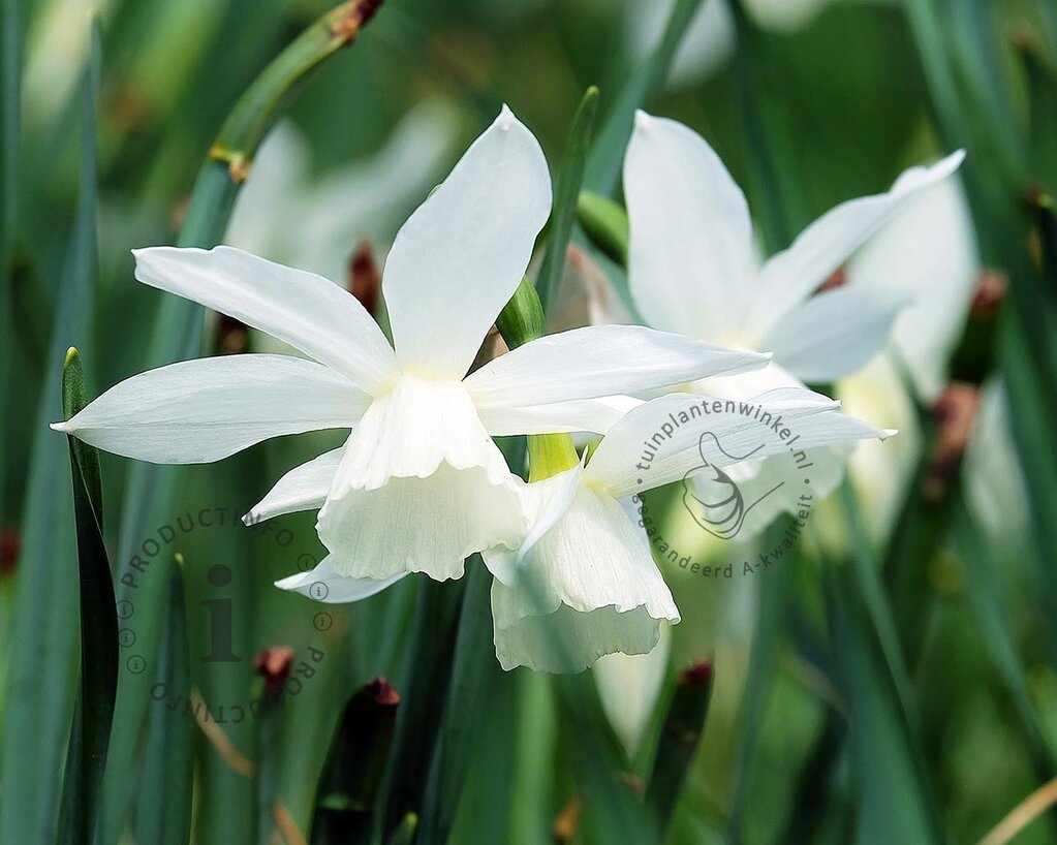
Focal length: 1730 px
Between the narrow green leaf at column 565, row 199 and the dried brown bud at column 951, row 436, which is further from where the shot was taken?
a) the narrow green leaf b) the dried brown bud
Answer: b) the dried brown bud
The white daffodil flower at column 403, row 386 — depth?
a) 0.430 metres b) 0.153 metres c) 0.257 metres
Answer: b) 0.153 metres
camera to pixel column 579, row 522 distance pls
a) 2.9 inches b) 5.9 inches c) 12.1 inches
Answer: b) 5.9 inches
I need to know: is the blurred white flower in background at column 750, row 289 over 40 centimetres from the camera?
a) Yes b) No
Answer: b) No
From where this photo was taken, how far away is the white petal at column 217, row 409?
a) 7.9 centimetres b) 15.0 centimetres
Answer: b) 15.0 centimetres
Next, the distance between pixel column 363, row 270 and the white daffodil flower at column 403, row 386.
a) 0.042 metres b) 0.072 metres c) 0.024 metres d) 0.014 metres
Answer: a) 0.042 metres
